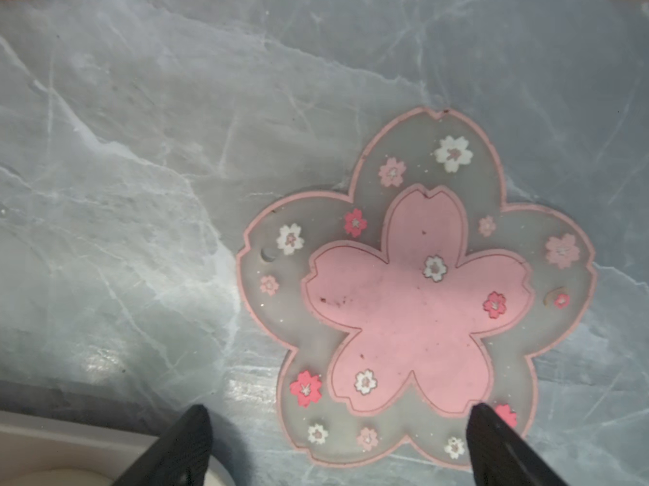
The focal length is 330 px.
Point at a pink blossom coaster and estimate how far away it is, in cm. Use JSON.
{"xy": [412, 284], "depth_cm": 14.3}
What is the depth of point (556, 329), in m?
0.15
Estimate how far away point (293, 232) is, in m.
0.14
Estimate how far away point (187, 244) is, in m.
0.14
